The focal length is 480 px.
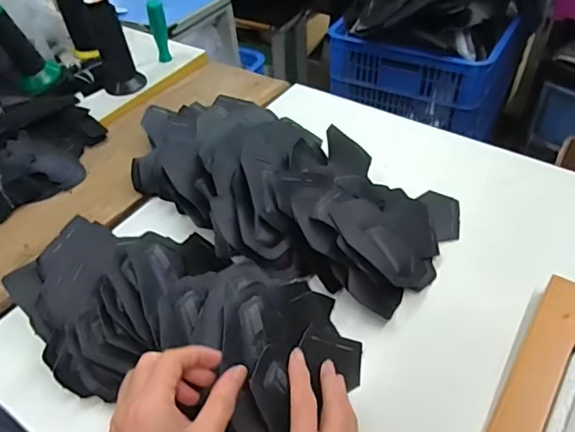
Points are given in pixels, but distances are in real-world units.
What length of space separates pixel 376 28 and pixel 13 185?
89.0 centimetres

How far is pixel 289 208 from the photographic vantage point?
45.3 cm

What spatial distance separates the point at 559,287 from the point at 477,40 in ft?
3.154

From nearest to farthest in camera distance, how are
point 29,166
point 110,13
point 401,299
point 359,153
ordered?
point 401,299, point 359,153, point 29,166, point 110,13

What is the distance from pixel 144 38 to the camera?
882mm

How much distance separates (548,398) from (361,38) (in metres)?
1.051

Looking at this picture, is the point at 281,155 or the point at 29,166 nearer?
the point at 281,155

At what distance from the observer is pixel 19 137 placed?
63.0 cm

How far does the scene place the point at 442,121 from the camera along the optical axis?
1.293m

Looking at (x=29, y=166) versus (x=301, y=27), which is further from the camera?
(x=301, y=27)

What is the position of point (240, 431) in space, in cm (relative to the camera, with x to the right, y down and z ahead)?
(-3.2, 14.5, 32.2)

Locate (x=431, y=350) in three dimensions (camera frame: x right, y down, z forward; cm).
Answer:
(12.3, 11.5, 41.0)

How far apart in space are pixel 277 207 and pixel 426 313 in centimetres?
16.8

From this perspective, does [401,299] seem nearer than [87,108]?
Yes

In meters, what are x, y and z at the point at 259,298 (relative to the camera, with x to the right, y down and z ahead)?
(-0.021, 0.061, 0.360)

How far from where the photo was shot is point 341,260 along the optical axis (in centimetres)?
44.1

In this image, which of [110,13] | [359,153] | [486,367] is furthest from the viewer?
[110,13]

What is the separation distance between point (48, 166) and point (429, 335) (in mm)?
494

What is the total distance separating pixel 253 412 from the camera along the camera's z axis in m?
0.327

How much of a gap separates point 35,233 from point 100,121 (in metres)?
0.207

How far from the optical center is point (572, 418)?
34.6 centimetres

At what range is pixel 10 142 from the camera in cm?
63.3

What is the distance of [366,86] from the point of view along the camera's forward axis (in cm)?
137.2
